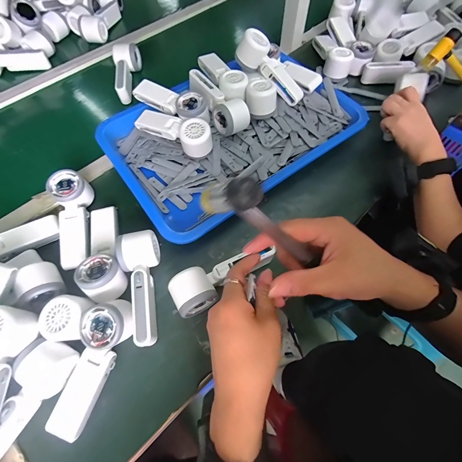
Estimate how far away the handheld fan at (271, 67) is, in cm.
53.3
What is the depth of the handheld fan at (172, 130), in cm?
49.4
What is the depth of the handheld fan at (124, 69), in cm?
62.1
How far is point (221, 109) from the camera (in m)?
0.485
